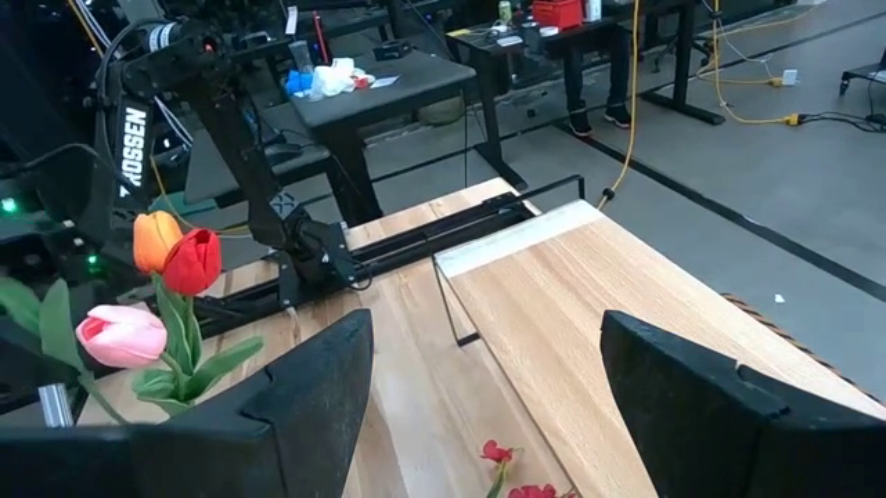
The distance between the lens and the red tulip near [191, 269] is 11 inches.
